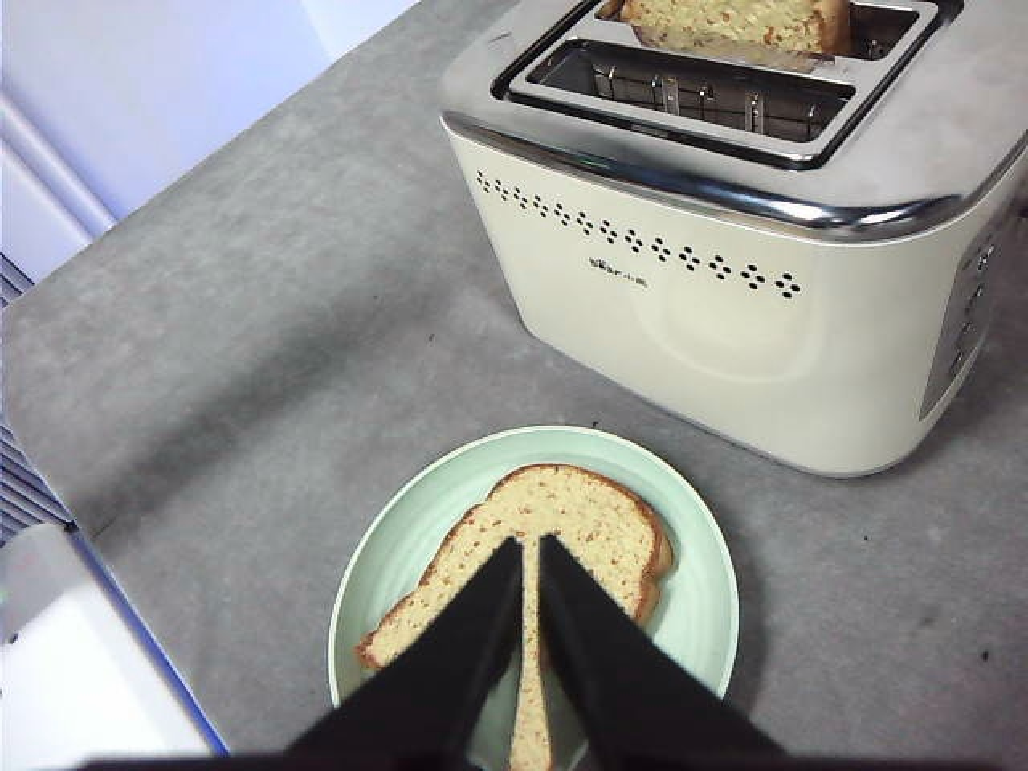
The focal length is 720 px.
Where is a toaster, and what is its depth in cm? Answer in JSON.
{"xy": [768, 240], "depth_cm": 25.4}
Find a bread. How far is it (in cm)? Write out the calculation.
Location: (791, 24)
Edges: (633, 27), (848, 27)
Apparent span = 848 - 633 = 215 px
Real span ≈ 9.5 cm
Distance from the camera = focal length * real span / apparent span = 720 * 9.5 / 215 = 31.8 cm
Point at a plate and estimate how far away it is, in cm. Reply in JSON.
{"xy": [694, 625], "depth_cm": 33.7}
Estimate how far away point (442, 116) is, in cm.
34.2
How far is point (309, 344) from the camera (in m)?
0.54
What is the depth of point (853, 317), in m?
0.26
